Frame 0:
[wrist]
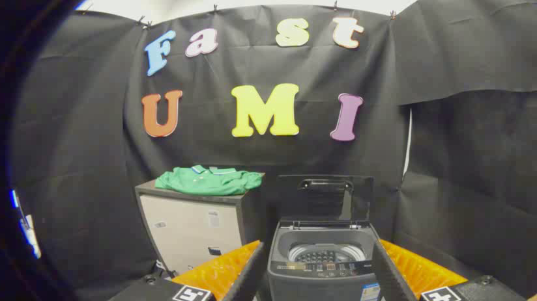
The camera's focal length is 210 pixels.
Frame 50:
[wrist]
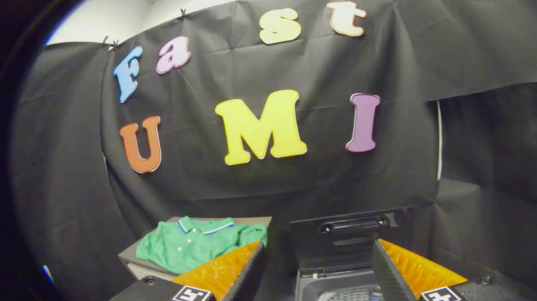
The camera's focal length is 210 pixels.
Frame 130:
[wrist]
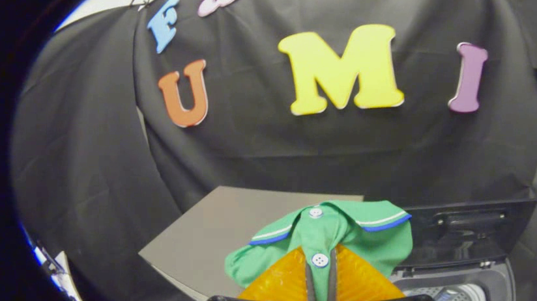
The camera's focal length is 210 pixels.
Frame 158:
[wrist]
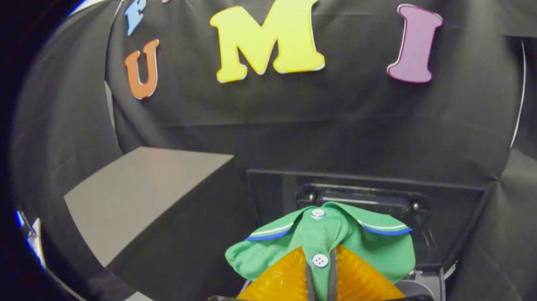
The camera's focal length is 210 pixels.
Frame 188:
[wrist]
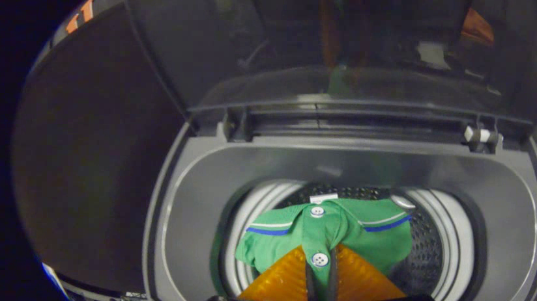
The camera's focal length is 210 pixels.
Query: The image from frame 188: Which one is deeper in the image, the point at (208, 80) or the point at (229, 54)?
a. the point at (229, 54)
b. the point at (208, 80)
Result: b.
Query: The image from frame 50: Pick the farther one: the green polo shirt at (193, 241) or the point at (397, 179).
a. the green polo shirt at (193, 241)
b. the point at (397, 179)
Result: b.
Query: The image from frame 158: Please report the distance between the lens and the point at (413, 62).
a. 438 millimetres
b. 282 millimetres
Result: a.
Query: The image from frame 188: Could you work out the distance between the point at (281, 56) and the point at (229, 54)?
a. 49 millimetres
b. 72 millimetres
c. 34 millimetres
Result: a.
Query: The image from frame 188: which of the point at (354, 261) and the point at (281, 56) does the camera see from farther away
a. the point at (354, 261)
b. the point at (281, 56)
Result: b.
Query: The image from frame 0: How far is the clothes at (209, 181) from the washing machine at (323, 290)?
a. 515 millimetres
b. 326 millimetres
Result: a.
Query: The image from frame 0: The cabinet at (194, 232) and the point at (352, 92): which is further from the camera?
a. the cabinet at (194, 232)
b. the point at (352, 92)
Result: b.
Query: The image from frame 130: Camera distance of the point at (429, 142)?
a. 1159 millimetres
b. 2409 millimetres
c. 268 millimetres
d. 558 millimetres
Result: d.
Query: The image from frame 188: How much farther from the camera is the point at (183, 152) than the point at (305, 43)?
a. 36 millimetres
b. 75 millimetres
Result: b.
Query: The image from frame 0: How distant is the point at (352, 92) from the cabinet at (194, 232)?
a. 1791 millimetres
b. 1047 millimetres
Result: b.
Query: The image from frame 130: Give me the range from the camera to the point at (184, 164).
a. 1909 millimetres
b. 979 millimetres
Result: b.
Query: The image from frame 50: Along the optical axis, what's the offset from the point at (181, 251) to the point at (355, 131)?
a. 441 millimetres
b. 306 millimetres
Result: a.
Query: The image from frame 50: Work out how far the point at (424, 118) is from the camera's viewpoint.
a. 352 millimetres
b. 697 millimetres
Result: b.
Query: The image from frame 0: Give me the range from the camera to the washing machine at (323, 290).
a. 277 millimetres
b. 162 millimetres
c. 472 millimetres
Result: c.
